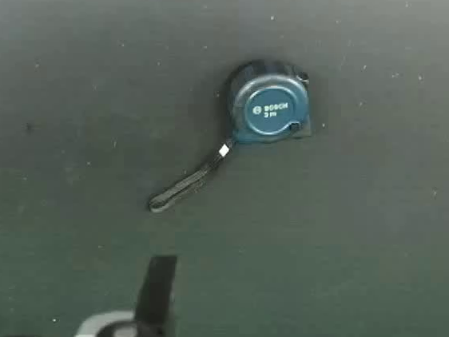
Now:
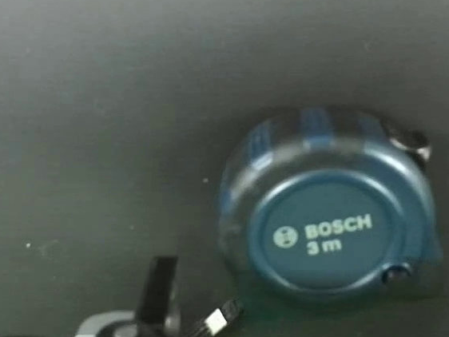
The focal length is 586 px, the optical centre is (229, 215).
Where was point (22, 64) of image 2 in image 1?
out of view
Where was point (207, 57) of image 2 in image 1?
[32, 11]
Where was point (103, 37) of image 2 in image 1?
out of view
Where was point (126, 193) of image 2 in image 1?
[0, 71]
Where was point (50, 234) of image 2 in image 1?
out of view
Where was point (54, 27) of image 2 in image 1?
out of view
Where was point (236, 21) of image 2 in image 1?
out of view
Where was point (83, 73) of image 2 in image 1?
out of view
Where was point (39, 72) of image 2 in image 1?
out of view
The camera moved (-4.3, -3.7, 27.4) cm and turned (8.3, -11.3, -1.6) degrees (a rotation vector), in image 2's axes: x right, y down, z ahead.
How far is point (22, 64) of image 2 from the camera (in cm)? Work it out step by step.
In image 1: out of view, so can't triangulate
Depth ≈ 17.8 cm
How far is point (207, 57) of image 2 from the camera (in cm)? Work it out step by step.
In image 1: (32, 11)
Lens distortion: small
Without the rotation = (32, 11) rotated by (-8.3, 11.3, 1.6) degrees = (163, 106)
Shift in y = 106 − 57 = 49 px
Pixels from centre = 106 − 215 = -109 px
Depth = (focal length × move down − pixels from centre × move ahead) / shift = (586 × (-3.7) − (-109) × 27.4) / 49 = (-2168.2 − (-2986.6)) / 49 = 818.4 / 49 = 16.7 cm
